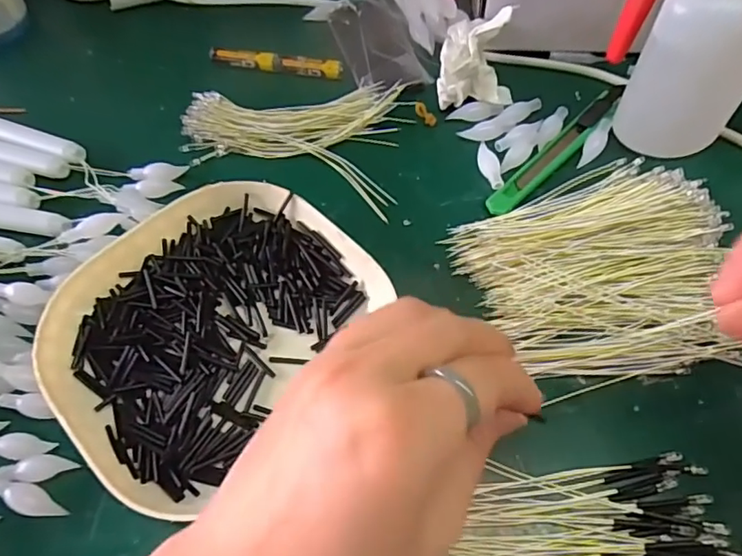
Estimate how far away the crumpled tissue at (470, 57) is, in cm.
31.7
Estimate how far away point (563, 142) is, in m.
0.300
